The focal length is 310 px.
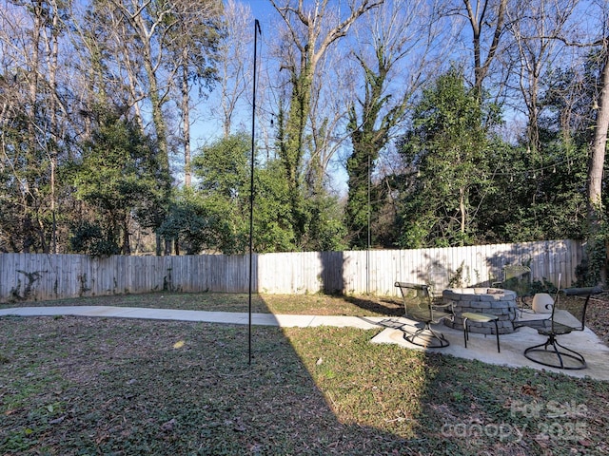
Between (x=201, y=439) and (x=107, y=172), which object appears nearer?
(x=201, y=439)

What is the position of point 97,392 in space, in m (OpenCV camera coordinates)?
(-2.02, 1.61, 3.01)

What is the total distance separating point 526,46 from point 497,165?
4.69 m

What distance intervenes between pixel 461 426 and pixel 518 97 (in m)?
13.5

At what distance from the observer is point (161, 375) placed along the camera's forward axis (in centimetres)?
343

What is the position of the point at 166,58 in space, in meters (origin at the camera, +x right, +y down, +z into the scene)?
(-7.12, -8.74, 15.89)

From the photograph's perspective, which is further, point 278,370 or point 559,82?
point 559,82

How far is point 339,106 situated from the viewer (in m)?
18.1

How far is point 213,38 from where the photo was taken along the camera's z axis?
54.1 ft

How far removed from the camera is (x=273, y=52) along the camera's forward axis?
16594 mm

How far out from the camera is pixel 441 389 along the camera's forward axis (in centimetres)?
304

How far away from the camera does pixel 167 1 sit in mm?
14172

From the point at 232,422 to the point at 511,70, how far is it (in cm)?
1459

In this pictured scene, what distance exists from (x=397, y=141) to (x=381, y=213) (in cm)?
332

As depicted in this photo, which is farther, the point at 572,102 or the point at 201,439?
the point at 572,102

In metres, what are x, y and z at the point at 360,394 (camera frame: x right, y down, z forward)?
(0.54, 1.61, 2.99)

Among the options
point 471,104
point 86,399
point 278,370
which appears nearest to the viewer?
point 86,399

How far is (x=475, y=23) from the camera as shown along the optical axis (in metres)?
13.4

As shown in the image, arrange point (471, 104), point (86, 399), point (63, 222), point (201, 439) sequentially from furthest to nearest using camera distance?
point (63, 222) → point (471, 104) → point (86, 399) → point (201, 439)

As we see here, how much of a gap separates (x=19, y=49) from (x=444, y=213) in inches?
651

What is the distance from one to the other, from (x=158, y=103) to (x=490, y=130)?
14.4 m

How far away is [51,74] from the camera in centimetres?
1235

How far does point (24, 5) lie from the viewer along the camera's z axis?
11.9 m
